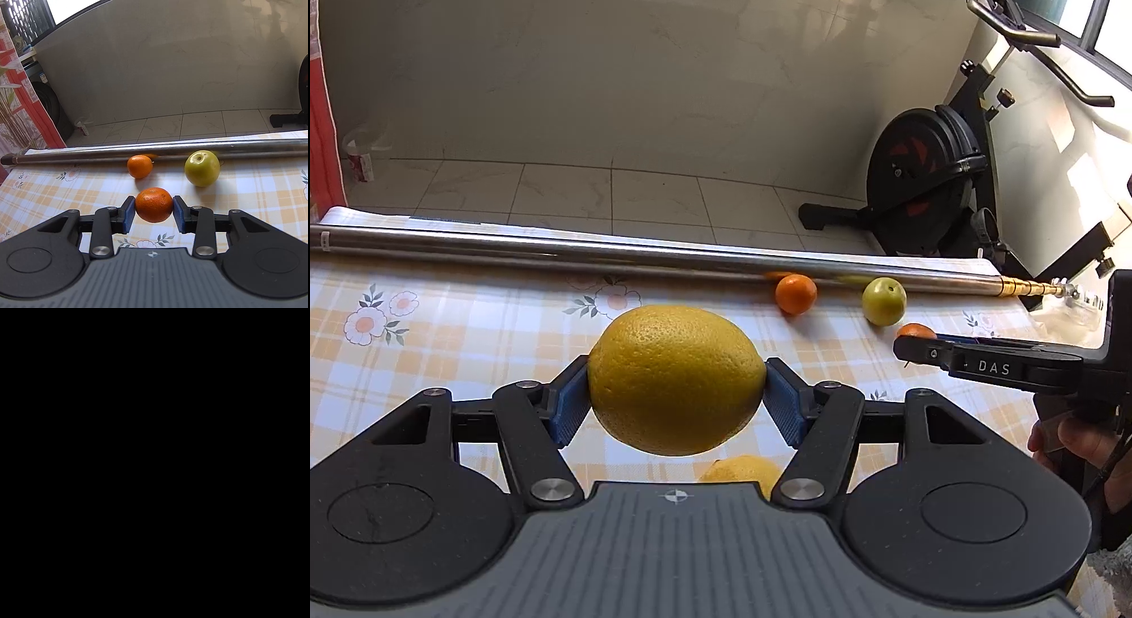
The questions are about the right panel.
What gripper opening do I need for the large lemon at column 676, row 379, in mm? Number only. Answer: 55
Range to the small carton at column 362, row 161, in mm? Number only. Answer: 1040
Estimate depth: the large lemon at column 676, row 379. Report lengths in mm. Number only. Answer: 116
